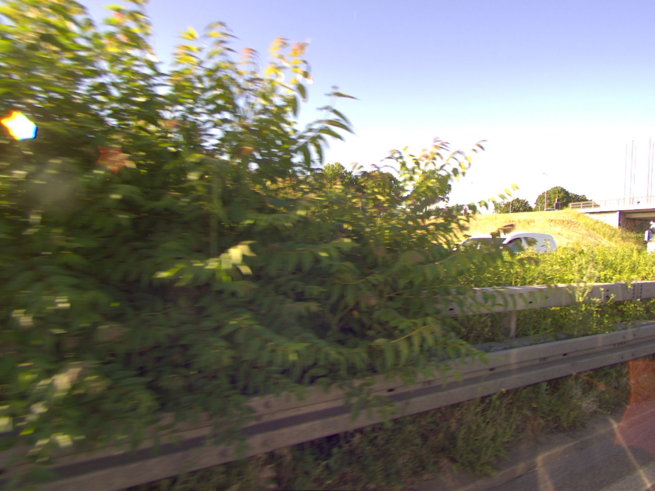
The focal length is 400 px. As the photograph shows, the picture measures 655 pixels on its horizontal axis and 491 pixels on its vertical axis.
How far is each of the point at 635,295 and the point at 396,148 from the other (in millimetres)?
4131

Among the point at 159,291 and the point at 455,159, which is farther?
the point at 455,159

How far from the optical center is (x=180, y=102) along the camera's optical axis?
2210 millimetres

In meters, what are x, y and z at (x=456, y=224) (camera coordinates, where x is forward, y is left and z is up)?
(2.31, -0.73, 0.11)

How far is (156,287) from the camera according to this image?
6.56ft

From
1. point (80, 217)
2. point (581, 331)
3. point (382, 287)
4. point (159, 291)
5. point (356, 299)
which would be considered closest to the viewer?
point (80, 217)

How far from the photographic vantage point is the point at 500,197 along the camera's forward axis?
246cm

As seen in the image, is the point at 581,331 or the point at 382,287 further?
the point at 581,331

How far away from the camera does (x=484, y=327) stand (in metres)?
3.44

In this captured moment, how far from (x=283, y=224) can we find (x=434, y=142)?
4.31ft

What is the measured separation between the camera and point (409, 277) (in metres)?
2.43

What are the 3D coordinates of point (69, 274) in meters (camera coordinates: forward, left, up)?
(1.58, 1.03, -0.11)

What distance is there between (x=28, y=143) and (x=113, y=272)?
62 centimetres

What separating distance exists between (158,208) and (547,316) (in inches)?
158

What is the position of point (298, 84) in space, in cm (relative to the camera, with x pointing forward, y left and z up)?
(170, 12, 65)

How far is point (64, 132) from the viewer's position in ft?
5.80

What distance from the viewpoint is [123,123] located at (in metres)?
2.08

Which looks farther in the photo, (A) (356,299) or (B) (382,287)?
(B) (382,287)

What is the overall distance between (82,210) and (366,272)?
4.26 feet

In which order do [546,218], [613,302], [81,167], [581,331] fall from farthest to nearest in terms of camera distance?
[546,218], [613,302], [581,331], [81,167]

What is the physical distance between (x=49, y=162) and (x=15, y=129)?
167 mm

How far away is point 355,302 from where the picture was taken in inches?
94.7

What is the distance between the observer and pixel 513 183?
8.06 feet
